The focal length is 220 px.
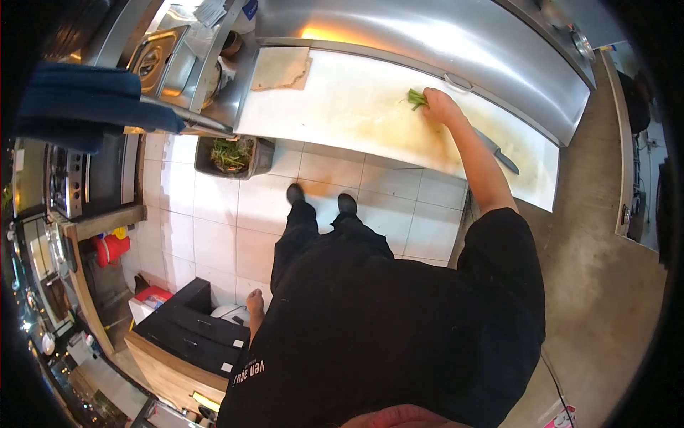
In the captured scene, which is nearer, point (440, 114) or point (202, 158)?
point (440, 114)

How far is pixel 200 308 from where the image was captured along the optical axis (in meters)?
1.151

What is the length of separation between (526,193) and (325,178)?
1.077 meters

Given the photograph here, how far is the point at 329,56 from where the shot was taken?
0.493 m

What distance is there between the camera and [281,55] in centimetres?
48.0

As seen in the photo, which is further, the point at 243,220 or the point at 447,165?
the point at 243,220

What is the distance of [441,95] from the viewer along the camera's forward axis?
434 mm

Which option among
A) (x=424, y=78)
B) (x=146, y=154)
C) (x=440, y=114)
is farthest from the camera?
(x=146, y=154)

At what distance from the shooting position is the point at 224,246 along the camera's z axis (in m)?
1.398

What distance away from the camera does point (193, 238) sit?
137.9 centimetres

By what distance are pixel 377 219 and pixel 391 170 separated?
1.051 feet

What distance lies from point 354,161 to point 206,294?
1.395 metres

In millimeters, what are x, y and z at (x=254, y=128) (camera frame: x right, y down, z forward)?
(-221, -227, 526)

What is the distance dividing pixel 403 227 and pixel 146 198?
201.7 centimetres

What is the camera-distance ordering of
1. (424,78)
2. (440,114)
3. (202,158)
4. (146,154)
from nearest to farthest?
(440,114) → (424,78) → (202,158) → (146,154)

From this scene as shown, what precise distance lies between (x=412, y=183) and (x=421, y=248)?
18.29 inches

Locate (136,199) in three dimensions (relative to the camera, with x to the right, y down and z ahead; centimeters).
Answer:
(-172.4, -12.1, 129.2)

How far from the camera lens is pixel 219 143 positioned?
93.5 cm

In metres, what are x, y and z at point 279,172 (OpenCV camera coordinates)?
(-0.359, -0.254, 1.321)

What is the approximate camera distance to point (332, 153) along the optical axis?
1.296 m

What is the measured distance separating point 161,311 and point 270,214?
0.996 metres

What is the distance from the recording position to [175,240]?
137.3cm

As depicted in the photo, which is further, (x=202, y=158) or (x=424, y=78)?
(x=202, y=158)
